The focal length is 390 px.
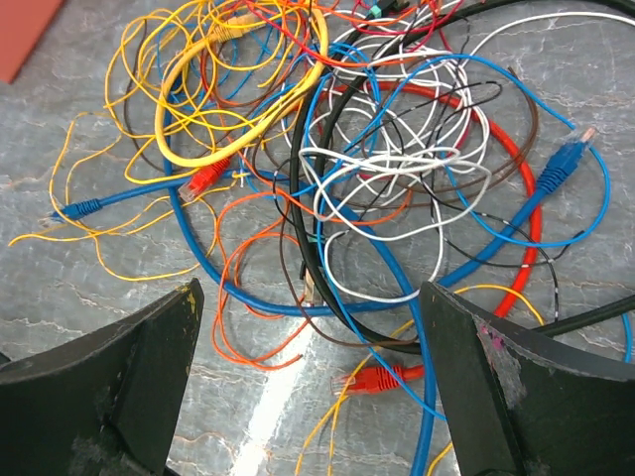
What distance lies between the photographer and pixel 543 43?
261mm

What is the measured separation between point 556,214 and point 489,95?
0.092 metres

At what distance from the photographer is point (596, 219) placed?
21.9 cm

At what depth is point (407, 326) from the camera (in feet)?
0.758

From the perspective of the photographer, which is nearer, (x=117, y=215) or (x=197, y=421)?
(x=197, y=421)

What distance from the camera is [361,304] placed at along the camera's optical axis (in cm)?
23.8

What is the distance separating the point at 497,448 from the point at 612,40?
0.928 feet

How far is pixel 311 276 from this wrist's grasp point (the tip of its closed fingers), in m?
0.100

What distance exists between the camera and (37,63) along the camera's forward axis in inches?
16.11

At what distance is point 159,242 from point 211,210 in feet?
0.162

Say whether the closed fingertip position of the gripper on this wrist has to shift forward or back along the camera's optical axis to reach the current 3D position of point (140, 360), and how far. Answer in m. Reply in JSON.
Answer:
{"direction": "back", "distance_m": 0.053}

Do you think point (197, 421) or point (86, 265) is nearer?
point (197, 421)

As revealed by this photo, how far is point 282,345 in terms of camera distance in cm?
25.1

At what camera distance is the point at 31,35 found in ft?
1.344

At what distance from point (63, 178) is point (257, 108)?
0.195 meters

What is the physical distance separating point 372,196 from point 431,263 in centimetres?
5.8

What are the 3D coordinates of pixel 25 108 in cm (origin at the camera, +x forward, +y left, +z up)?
(39.4, 29.8, 13.4)

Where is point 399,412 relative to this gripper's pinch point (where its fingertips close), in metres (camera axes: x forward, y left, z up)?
(0.073, -0.050, -0.079)

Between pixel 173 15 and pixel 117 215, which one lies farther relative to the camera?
pixel 173 15

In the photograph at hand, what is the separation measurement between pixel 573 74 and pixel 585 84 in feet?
0.034

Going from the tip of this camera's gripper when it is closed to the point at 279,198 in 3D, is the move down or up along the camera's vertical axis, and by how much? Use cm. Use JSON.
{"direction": "up", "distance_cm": 5.0}

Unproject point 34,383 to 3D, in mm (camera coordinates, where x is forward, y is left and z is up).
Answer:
(62, 45, -23)

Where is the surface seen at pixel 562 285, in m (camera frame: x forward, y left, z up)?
(0.217, -0.139, -0.026)

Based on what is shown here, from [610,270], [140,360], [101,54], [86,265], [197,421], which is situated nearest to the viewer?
[140,360]

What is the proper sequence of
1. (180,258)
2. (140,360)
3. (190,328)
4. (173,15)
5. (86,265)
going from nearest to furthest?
(140,360)
(190,328)
(180,258)
(86,265)
(173,15)

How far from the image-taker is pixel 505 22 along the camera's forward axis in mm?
273

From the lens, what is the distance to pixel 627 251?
214 mm
